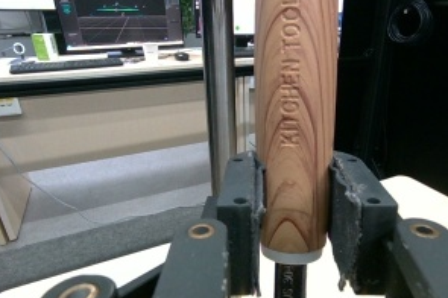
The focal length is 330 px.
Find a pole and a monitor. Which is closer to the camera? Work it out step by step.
Pole: pixel (219, 79), depth ≈ 19.8 cm
Monitor: pixel (116, 9), depth ≈ 172.6 cm
Comparison: 19.8 < 172.6
Answer: pole
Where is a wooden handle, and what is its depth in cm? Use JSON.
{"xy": [296, 117], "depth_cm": 9.8}
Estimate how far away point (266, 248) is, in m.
0.107
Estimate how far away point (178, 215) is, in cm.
177.5
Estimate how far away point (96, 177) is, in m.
2.112
